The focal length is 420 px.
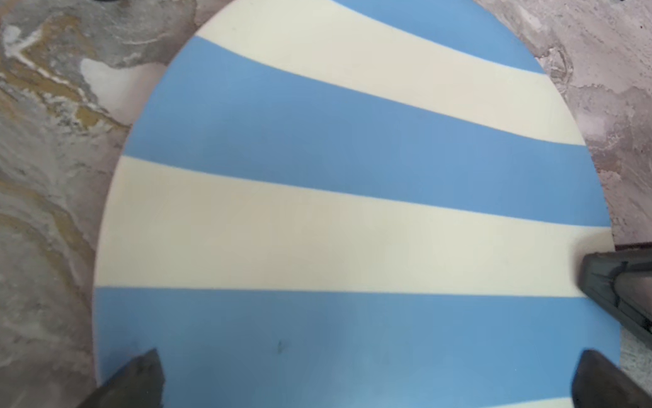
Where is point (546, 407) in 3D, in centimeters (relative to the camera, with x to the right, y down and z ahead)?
(8.5, 7.1, 16.7)

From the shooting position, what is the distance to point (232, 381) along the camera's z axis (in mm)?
120

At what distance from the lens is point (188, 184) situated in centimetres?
12.0

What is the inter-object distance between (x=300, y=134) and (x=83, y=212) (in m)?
0.06

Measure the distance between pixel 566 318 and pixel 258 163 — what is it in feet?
0.47

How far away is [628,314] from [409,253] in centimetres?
10.7

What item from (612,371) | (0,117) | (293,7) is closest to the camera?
(612,371)

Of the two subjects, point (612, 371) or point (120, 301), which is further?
point (120, 301)

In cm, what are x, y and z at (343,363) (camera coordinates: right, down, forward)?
(0.6, 4.3, 13.4)

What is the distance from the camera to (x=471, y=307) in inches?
6.17

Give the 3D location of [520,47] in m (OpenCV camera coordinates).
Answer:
(0.090, -0.067, 0.180)

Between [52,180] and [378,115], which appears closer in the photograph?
[52,180]

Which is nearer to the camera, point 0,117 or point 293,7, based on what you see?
point 0,117

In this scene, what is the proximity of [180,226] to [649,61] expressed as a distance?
1.040 feet

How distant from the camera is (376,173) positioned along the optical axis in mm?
145

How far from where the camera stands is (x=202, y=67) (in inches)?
4.87

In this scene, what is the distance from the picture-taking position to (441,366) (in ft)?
0.49

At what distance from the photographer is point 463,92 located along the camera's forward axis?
0.544 ft

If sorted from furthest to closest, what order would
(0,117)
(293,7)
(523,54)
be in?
(523,54)
(293,7)
(0,117)

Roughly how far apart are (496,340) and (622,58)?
0.21 metres

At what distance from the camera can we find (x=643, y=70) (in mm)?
258

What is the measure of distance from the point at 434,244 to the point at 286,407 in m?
0.07

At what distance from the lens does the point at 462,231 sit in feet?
0.52
